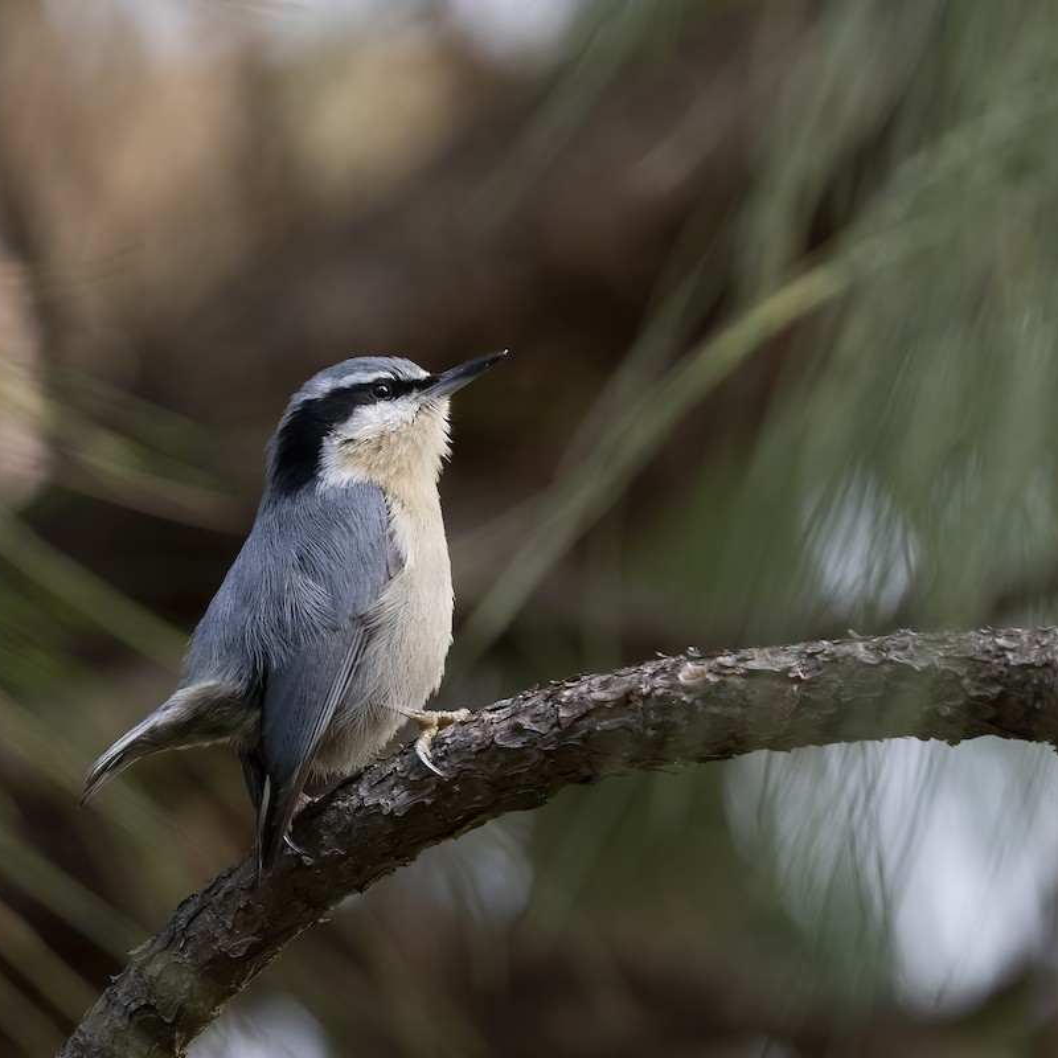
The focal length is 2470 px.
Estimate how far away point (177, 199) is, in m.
0.618
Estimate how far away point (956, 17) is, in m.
0.363
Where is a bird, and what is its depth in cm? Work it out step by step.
Location: (324, 595)
Edge pixels: (258, 861), (419, 366)
Size in pixels = sqrt((419 - 258)**2 + (861 - 366)**2) = 521 px
Physical size ~ 9.7 cm
Depth = focal length * physical size / size in pixels = 2470 * 9.7 / 521 = 46.0 cm
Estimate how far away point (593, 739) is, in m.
0.362
